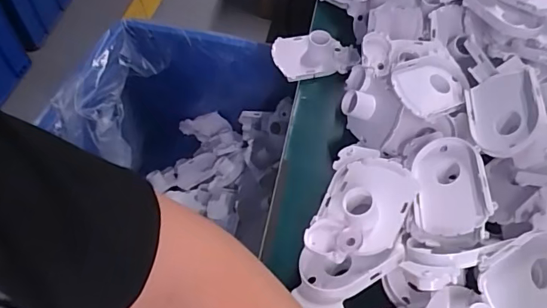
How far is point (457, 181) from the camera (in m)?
0.39
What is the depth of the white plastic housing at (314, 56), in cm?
54.9
